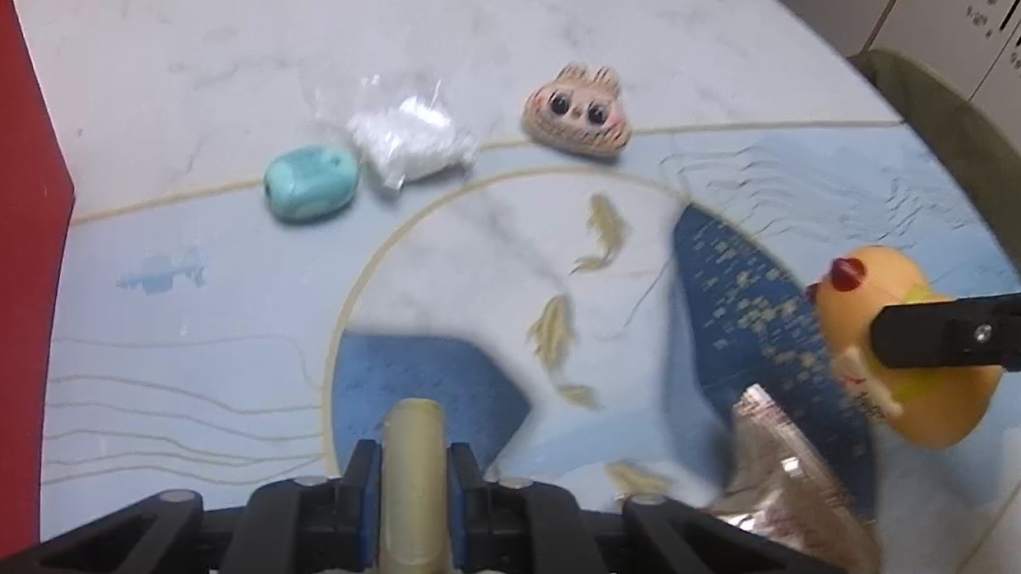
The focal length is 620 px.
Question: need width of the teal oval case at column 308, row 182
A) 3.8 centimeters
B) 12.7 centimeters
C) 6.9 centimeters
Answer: A) 3.8 centimeters

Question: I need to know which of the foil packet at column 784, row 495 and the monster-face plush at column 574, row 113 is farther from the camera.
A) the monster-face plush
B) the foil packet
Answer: A) the monster-face plush

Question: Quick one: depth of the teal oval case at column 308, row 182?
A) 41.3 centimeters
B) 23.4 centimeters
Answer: B) 23.4 centimeters

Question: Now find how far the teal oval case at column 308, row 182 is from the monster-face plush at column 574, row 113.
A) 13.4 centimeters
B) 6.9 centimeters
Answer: A) 13.4 centimeters

